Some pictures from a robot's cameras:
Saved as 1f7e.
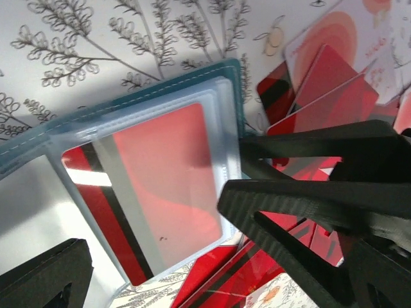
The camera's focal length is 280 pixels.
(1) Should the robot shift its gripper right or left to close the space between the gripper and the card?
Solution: Left
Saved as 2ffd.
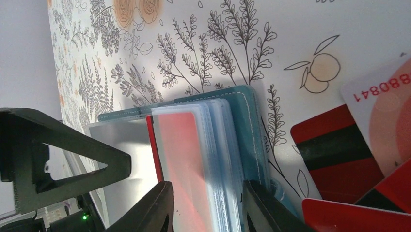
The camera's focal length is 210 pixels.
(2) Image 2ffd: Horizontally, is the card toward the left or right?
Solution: Right
